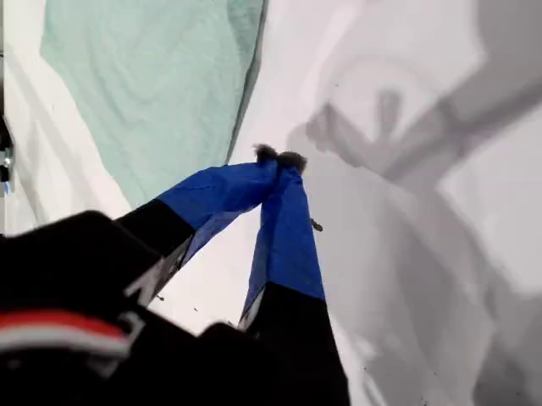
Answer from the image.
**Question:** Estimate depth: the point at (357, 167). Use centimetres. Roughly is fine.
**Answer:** 16 centimetres.

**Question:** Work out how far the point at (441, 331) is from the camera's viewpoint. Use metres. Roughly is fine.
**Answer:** Its depth is about 0.15 metres.

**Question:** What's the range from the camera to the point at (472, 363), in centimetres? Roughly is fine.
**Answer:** Close to 15 centimetres.

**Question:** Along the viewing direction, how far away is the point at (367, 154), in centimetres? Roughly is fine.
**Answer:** Close to 16 centimetres.

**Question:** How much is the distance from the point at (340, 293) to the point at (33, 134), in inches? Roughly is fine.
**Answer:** The distance is about 19 inches.

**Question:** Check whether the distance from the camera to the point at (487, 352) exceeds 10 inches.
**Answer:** no

